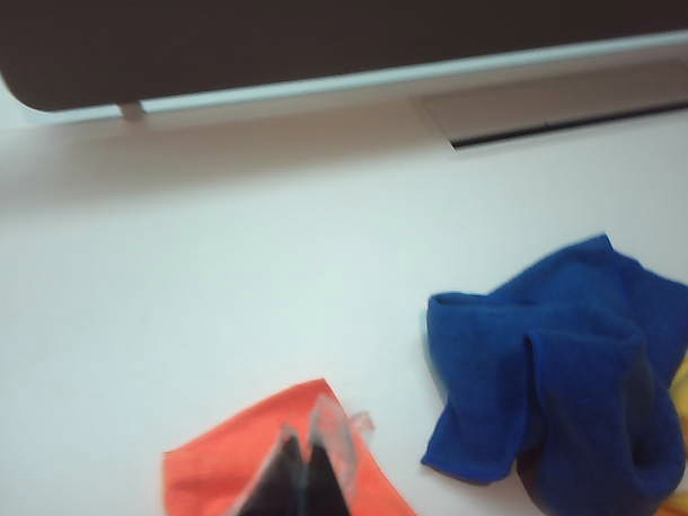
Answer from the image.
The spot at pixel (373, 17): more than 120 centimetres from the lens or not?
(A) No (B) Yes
A
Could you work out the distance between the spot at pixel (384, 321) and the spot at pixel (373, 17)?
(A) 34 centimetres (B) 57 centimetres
A
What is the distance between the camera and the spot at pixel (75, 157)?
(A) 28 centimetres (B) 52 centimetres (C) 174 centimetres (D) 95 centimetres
B
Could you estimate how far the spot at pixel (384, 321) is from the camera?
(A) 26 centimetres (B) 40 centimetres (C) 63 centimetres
B
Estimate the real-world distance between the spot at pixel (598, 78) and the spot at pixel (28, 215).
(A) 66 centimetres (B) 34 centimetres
A
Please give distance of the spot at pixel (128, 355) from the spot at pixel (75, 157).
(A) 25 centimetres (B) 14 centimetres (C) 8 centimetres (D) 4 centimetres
A
